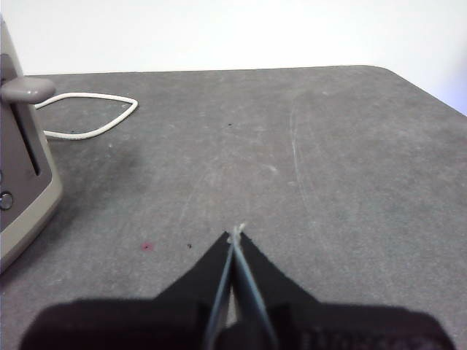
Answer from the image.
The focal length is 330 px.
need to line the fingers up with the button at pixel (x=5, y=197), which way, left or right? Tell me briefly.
For alignment with the button at pixel (x=5, y=197), the direction of travel is left.
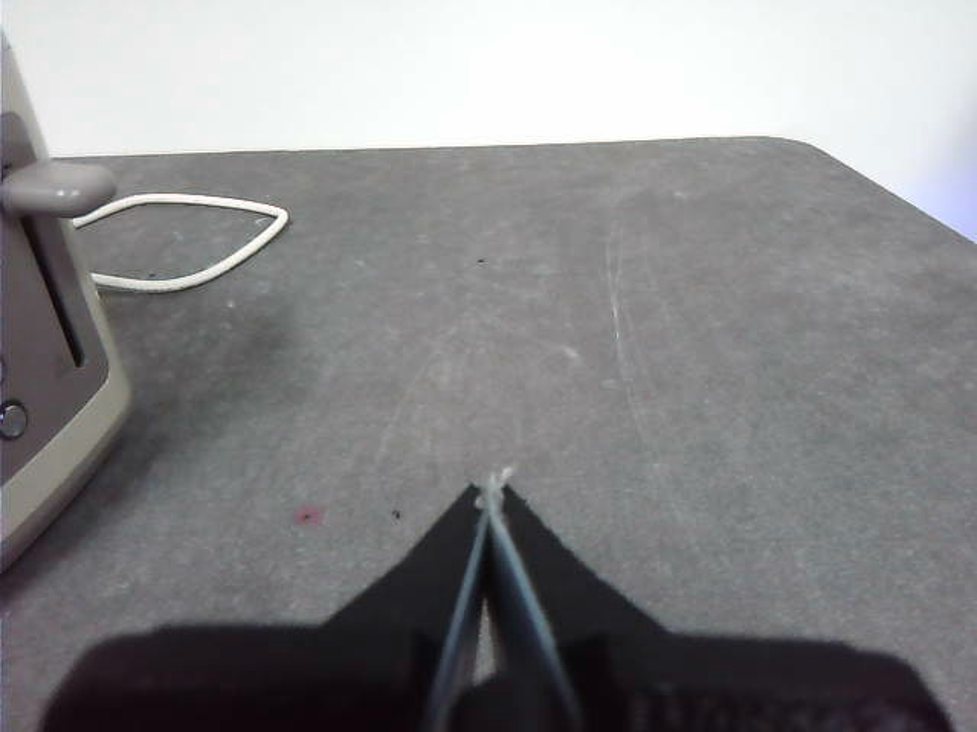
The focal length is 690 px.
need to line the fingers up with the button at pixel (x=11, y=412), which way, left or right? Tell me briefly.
For alignment with the button at pixel (x=11, y=412), the direction of travel is left.
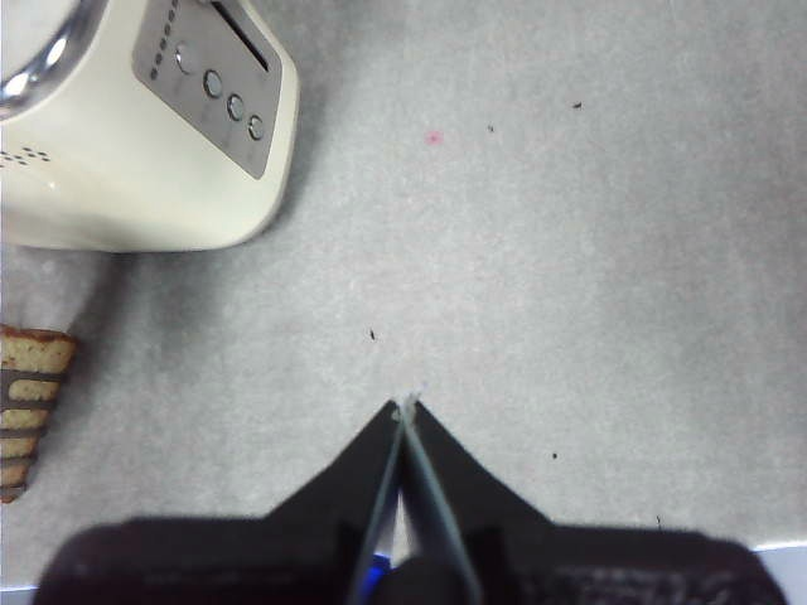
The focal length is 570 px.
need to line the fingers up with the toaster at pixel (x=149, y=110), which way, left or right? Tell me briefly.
For alignment with the toaster at pixel (x=149, y=110), the direction of travel is left.
